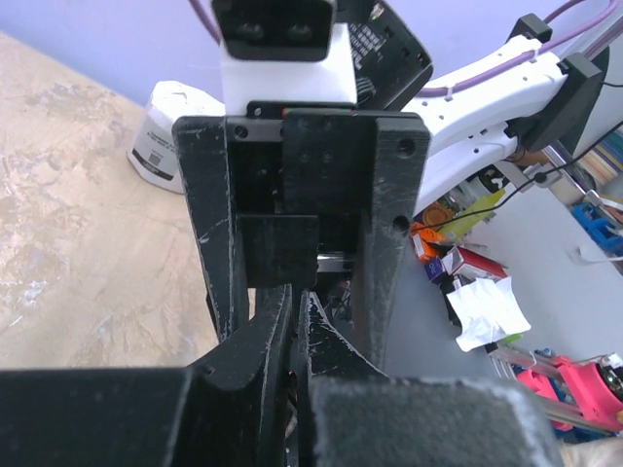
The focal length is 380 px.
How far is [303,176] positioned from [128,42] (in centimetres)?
58.1

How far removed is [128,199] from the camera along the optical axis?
0.470 metres

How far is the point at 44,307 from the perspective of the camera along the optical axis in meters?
0.334

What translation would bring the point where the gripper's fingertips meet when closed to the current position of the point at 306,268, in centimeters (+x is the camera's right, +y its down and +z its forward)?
(0.3, -1.0, 2.9)

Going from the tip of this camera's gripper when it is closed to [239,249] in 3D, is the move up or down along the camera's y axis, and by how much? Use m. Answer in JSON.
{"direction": "up", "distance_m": 0.019}

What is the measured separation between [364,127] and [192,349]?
330 millimetres

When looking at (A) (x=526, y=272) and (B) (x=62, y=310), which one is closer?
(B) (x=62, y=310)

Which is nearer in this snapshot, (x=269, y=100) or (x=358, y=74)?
(x=269, y=100)

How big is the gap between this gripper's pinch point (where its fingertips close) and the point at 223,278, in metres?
0.031

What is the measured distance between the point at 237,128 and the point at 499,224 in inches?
103.51

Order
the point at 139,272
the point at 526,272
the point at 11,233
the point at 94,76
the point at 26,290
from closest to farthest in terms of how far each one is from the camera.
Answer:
the point at 26,290 < the point at 11,233 < the point at 139,272 < the point at 94,76 < the point at 526,272

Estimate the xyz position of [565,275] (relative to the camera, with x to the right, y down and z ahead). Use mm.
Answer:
(1408, 224, 2140)

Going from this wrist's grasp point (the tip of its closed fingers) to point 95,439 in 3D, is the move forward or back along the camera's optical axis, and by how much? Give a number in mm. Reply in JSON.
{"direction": "back", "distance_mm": 115}

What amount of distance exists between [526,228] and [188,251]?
2.445 m

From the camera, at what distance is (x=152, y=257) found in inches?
17.29

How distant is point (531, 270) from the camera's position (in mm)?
2227

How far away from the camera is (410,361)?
1.999ft

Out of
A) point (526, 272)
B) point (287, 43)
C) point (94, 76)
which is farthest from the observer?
point (526, 272)

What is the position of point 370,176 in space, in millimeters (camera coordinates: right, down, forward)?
(22, -25, 161)

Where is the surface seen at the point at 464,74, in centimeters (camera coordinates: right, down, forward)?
(13.3, -14.6, 34.0)

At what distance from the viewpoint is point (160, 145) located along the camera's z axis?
1.550 ft

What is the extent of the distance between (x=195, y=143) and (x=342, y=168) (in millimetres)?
61

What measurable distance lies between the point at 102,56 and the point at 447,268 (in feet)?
2.447

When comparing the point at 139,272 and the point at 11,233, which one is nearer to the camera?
the point at 11,233

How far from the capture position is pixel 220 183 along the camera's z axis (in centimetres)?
15.2

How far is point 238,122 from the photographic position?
154 millimetres

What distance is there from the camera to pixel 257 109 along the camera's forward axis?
16.1 centimetres
